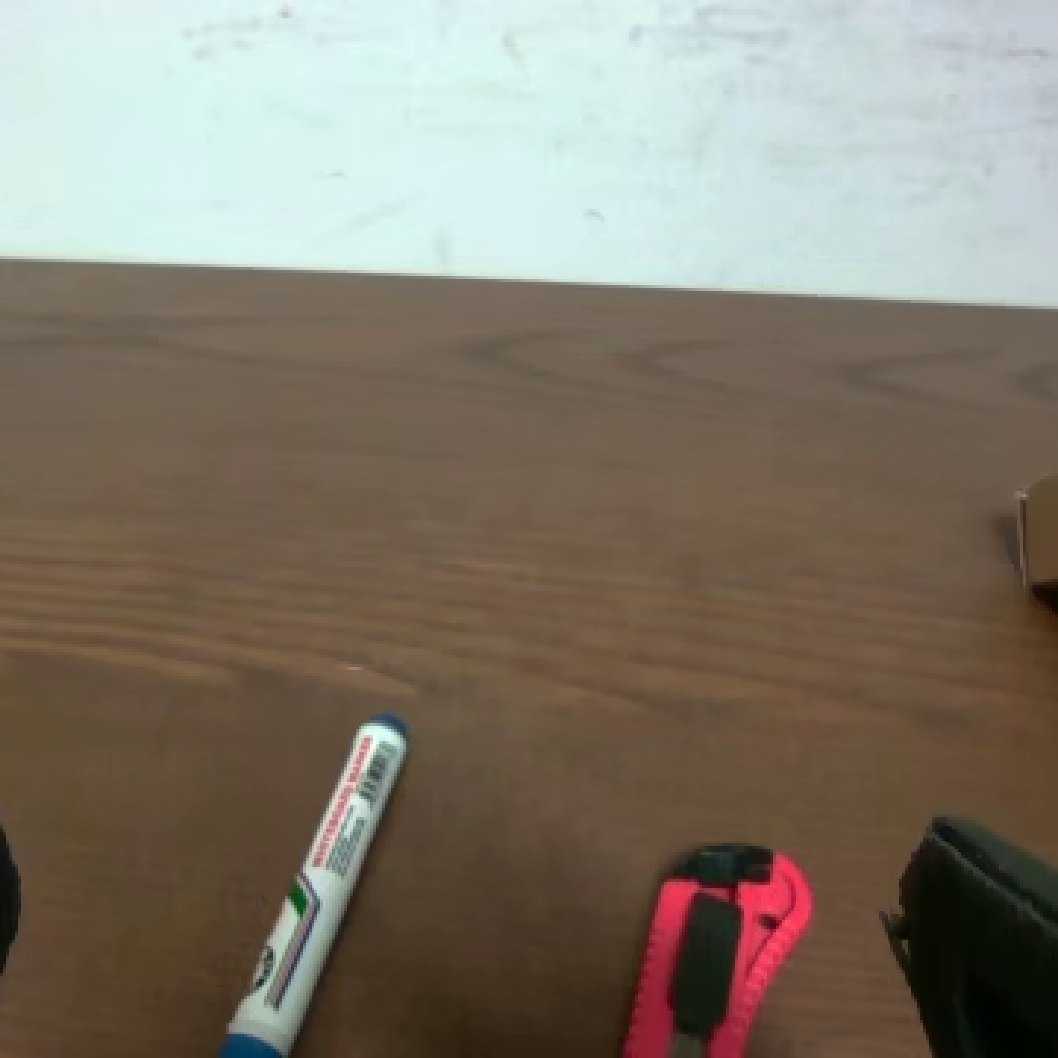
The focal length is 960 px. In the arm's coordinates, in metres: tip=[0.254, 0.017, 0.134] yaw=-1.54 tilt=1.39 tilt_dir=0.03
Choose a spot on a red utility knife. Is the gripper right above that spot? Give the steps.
Red utility knife: pixel (730, 897)
Spot straight below the gripper: below the picture
Gap right in the picture ~ 0.077 m
Gap up in the picture ~ 0.086 m
Picture right, in the arm's axes = (cos(yaw), sin(yaw)) = (cos(-1.54), sin(-1.54)) = (0.031, -1.000)
Picture up, in the arm's axes = (-sin(yaw), cos(yaw)) = (1.000, 0.031)
Move = gap right * picture right + gap up * picture up = 0.077 * (0.031, -1.000) + 0.086 * (1.000, 0.031) = (0.088, -0.074) m
New position = tip + move = (0.254, 0.017) + (0.088, -0.074) = (0.342, -0.057) m
Distance to move = sqrt(0.088**2 + (-0.074)**2) = 0.115 m
Lined up (within 0.02 m)? 0.115 >= 0.02, so no
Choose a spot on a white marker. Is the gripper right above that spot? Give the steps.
White marker: pixel (268, 1018)
Spot straight below the gripper: below the picture
Gap right in the picture ~ -0.036 m
Gap up in the picture ~ 0.050 m
Picture right, in the arm's axes = (cos(yaw), sin(yaw)) = (cos(-1.54), sin(-1.54)) = (0.031, -1.000)
Picture up, in the arm's axes = (-sin(yaw), cos(yaw)) = (1.000, 0.031)
Move = gap right * picture right + gap up * picture up = -0.036 * (0.031, -1.000) + 0.050 * (1.000, 0.031) = (0.049, 0.038) m
New position = tip + move = (0.254, 0.017) + (0.049, 0.038) = (0.303, 0.055) m
Distance to move = sqrt(0.049**2 + 0.038**2) = 0.062 m
Lined up (within 0.02 m)? 0.062 >= 0.02, so no
